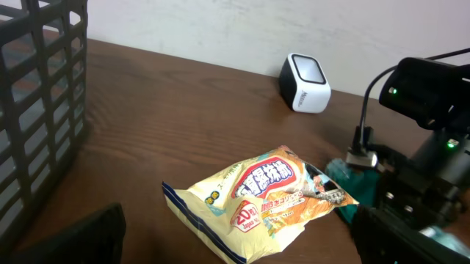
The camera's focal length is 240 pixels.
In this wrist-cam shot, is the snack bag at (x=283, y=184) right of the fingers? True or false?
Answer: True.
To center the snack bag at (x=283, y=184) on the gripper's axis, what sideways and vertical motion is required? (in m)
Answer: 0.050 right, 0.088 down
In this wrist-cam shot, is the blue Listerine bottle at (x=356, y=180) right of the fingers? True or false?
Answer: True.
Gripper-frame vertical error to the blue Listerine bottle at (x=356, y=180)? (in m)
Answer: 0.121 down
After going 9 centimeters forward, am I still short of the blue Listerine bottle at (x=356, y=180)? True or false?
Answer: True.
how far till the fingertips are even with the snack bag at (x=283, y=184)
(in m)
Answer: 0.132
